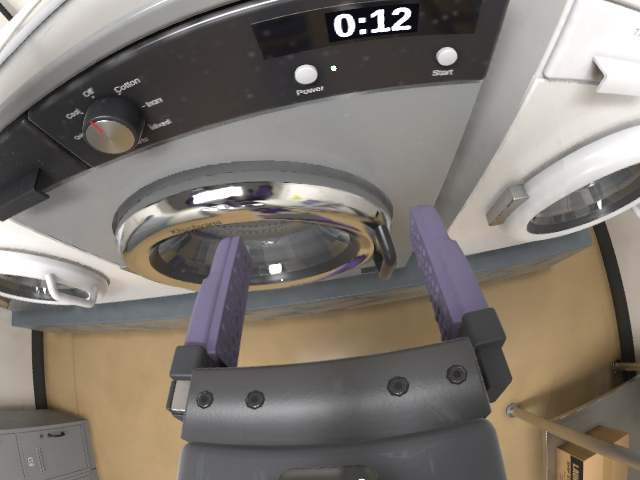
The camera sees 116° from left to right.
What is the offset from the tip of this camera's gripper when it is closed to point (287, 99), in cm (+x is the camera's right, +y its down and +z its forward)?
(-2.8, -10.7, 9.7)

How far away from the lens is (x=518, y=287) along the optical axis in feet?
3.73

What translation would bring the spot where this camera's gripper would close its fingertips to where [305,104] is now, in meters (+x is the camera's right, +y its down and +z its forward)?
(-0.015, -0.109, 0.111)

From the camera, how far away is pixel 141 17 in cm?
13.4

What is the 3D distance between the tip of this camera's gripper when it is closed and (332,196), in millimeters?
215

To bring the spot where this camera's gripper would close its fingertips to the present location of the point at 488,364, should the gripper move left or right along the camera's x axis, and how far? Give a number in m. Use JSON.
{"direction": "right", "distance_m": 0.040}

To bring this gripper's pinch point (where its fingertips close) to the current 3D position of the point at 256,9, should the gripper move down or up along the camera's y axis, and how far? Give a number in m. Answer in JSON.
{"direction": "up", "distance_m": 0.133}

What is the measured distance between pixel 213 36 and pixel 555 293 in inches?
58.31

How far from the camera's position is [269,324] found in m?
1.25

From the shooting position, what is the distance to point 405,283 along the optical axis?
2.924 ft

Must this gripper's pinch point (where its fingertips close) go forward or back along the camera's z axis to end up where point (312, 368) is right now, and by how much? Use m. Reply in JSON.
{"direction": "back", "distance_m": 0.063}

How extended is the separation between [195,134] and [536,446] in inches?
60.92

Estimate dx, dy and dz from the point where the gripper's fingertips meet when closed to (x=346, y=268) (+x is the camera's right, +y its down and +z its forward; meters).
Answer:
(0.048, 0.056, 0.469)

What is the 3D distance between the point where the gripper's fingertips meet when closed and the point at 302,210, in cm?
20.3

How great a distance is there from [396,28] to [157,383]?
1.56 metres

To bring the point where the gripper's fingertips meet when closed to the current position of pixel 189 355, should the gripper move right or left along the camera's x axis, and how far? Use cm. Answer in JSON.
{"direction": "left", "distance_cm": 4.1}

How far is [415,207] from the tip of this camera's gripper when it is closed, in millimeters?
38

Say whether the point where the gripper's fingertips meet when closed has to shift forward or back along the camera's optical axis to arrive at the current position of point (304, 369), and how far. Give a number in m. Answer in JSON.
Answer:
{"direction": "back", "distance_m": 0.063}

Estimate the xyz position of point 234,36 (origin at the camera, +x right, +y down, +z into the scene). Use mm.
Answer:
(-53, -127, 164)

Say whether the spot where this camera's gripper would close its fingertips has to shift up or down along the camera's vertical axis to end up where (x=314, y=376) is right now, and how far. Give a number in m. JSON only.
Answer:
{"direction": "down", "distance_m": 0.032}
